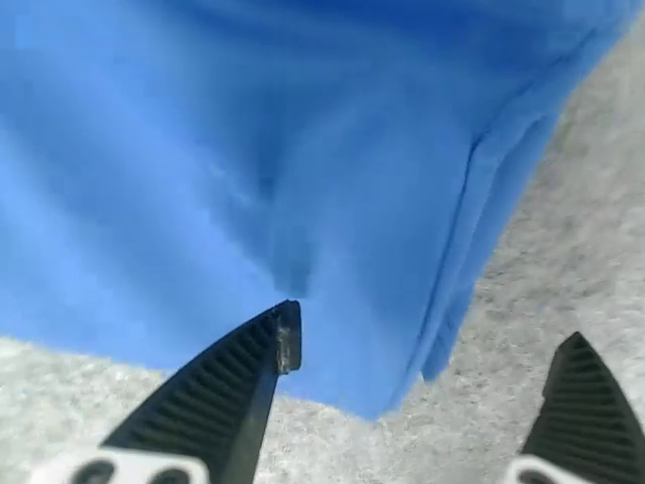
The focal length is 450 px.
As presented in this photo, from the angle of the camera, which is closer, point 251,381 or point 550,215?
point 251,381

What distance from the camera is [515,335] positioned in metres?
0.174

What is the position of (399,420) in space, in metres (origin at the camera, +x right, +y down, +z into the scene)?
(0.029, 0.078, 0.200)

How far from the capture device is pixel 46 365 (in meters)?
0.186

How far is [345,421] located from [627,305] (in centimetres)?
12.2

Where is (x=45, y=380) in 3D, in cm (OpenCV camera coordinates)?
(-11.9, 5.7, 18.9)

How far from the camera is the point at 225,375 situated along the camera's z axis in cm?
9.8

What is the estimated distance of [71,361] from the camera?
18.3 cm

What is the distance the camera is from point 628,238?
0.153 meters

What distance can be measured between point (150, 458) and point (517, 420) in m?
0.174

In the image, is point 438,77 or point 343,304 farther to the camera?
point 343,304

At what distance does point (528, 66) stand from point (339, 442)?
171 mm

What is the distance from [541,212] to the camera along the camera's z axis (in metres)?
0.148

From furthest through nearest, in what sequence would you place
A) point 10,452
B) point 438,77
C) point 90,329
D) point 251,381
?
point 10,452 → point 90,329 → point 438,77 → point 251,381

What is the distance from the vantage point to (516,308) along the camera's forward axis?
168 mm

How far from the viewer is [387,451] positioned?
21.1 centimetres

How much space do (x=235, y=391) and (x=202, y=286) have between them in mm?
70

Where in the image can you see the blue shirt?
[252,151]
